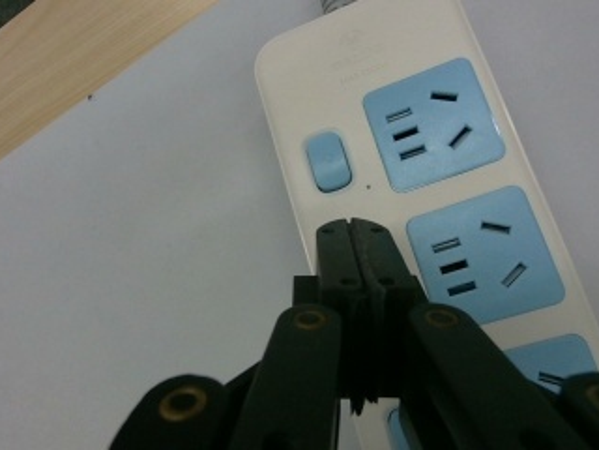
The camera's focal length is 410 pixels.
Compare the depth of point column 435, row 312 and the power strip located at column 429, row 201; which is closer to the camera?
point column 435, row 312
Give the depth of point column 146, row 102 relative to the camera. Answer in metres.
about 0.187 m
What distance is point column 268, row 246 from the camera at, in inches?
about 6.3 in
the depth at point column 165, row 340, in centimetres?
about 16.6 cm
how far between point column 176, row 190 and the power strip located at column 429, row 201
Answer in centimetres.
about 10.8 cm
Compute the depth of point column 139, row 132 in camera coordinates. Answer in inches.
about 7.3 in
